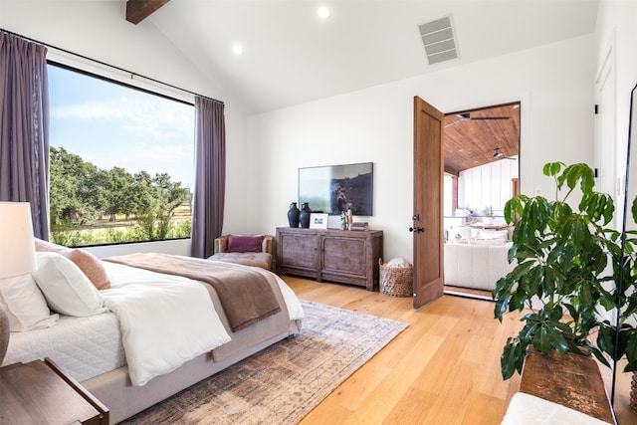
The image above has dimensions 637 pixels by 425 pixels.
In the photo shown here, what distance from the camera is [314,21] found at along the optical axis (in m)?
3.77

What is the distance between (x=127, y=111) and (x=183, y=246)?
1922mm

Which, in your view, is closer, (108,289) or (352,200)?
(108,289)

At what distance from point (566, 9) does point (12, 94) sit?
17.1 feet

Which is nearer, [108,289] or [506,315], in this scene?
[108,289]

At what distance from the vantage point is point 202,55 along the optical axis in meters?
4.73

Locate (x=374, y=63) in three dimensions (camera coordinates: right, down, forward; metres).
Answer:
(0.70, -1.86, 4.10)

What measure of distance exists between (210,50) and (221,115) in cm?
96

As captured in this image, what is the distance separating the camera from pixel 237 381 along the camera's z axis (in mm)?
1997

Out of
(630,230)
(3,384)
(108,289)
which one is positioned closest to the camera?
(3,384)

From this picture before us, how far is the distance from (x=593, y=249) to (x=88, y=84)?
193 inches

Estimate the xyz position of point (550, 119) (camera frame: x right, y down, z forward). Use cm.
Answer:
(235, -94, 334)

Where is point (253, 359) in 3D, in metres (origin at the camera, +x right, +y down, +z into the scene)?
(-0.45, 1.02, 2.27)

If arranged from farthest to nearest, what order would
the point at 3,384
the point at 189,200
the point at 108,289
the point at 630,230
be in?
the point at 189,200
the point at 108,289
the point at 630,230
the point at 3,384

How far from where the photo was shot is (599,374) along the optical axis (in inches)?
57.2

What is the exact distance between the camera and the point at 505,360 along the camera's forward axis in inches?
64.2

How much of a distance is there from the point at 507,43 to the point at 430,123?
109 cm

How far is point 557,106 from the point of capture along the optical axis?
10.8 feet

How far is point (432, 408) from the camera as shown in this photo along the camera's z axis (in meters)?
1.76

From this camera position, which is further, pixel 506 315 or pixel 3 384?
pixel 506 315

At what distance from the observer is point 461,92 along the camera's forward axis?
3.85m

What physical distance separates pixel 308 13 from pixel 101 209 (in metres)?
3.34

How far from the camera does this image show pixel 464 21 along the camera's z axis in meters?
3.32
